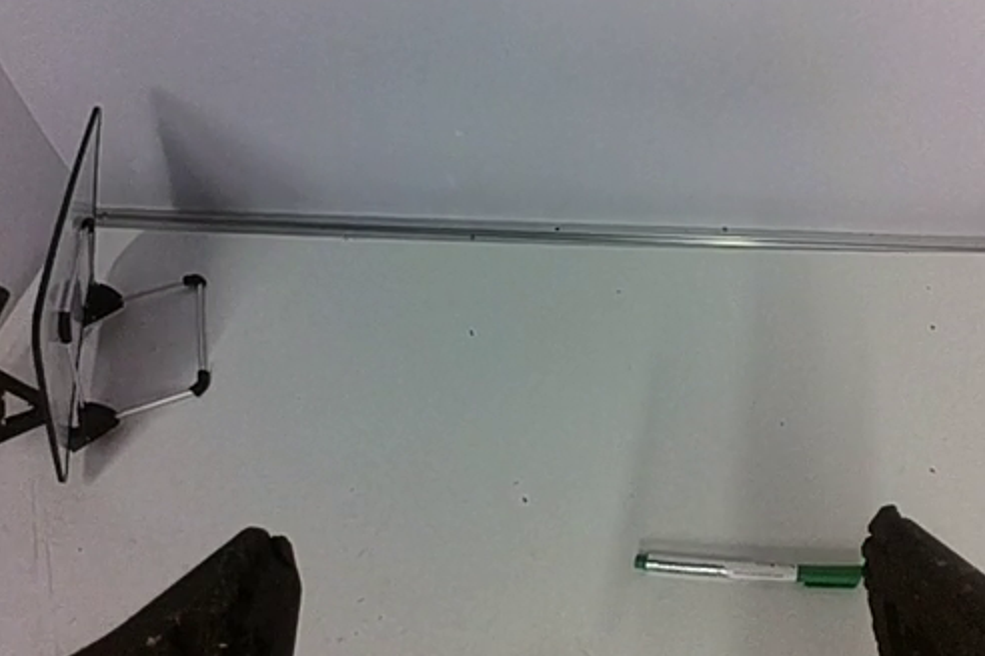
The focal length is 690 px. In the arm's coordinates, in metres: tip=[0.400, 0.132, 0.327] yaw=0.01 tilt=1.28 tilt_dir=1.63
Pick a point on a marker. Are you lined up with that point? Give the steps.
Marker: pixel (817, 577)
Where the gripper would land if lowered straight down: below the image
Offset right in the image ≈ 0.097 m
Offset up in the image ≈ 0.087 m
Image right, in the arm's axes = (cos(yaw), sin(yaw)) = (cos(0.01), sin(0.01)) = (1.000, 0.010)
Image up, in the arm's axes = (-sin(yaw), cos(yaw)) = (-0.010, 1.000)
Move = offset right * image right + offset up * image up = 0.097 * (1.000, 0.010) + 0.087 * (-0.010, 1.000) = (0.096, 0.088) m
Target = tip + move = (0.400, 0.132) + (0.096, 0.088) = (0.496, 0.220) m
Distance to move = sqrt(0.096^2 + 0.088^2) = 0.130 m
Lined up (within 0.02 m)? 0.130 >= 0.02, so no
